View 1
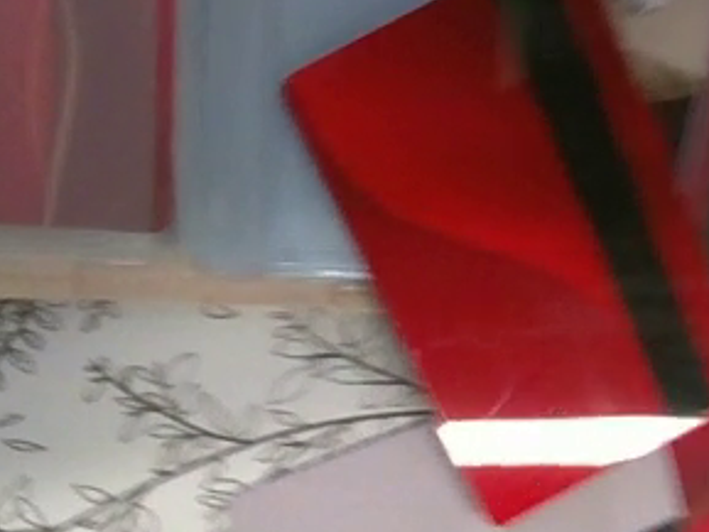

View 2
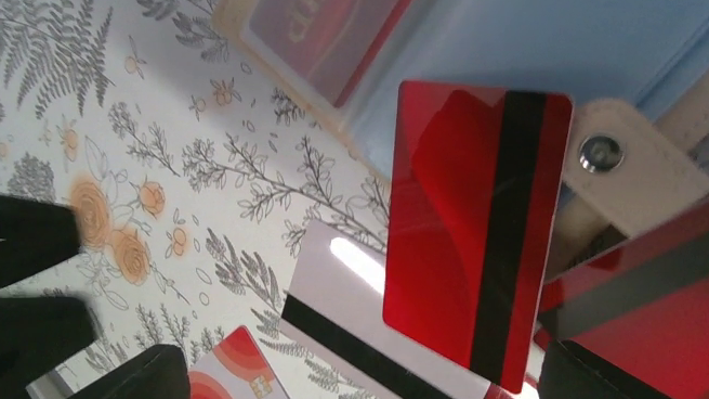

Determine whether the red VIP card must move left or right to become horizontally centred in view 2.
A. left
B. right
A. left
